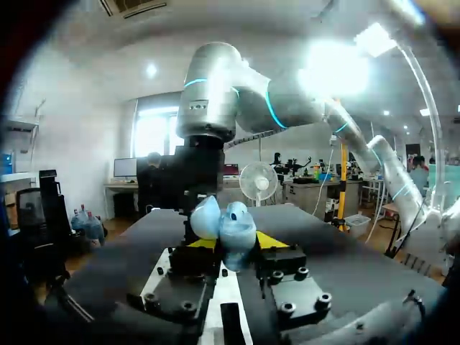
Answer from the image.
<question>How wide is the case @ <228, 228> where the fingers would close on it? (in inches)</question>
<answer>About 0.9 inches.</answer>
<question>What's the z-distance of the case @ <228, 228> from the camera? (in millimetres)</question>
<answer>About 92 millimetres.</answer>
